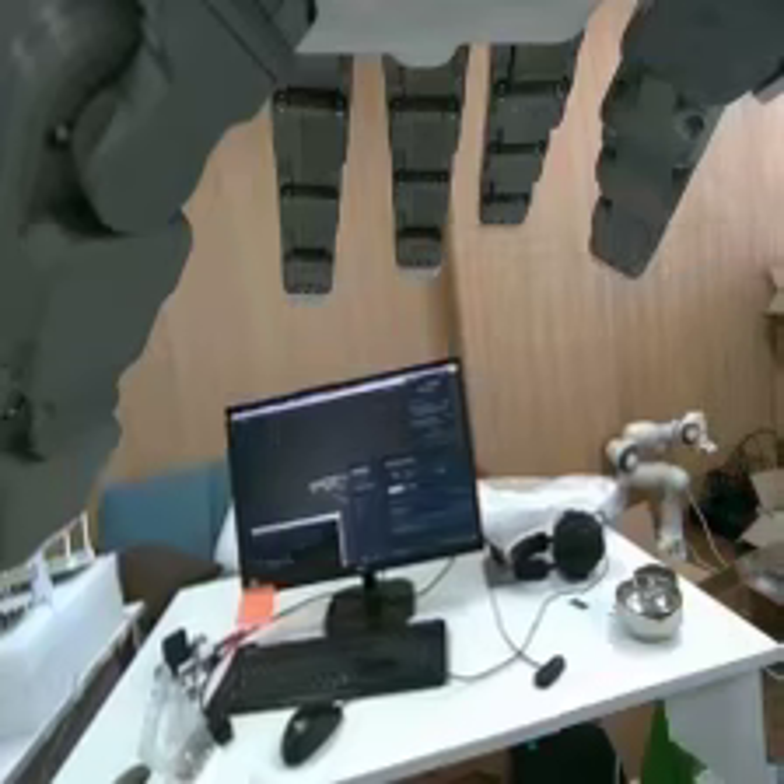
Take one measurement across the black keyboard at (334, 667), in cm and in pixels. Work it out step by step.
Actual span: about 42.7 cm
Opposite edges: (221, 683), (447, 652)
Span in the image = sqrt((447 - 221)^2 + (683 - 652)^2) = 228 px
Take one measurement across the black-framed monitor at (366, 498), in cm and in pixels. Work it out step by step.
Actual span: about 52.0 cm
Opposite edges: (237, 517), (473, 483)
Span in the image = sqrt((473 - 237)^2 + (517 - 483)^2) = 238 px
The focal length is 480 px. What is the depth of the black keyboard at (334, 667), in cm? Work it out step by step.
Distance = focal length * actual span / span in the image = 480 * 42.7 / 228 = 89.9 cm
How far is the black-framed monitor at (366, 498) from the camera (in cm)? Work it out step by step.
Distance = focal length * actual span / span in the image = 480 * 52.0 / 238 = 104.9 cm
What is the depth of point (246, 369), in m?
2.62
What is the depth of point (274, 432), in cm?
106.3
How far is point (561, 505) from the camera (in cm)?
114.2
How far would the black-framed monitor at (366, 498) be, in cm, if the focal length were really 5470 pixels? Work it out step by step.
Distance = focal length * actual span / span in the image = 5470 * 52.0 / 238 = 1195.1 cm
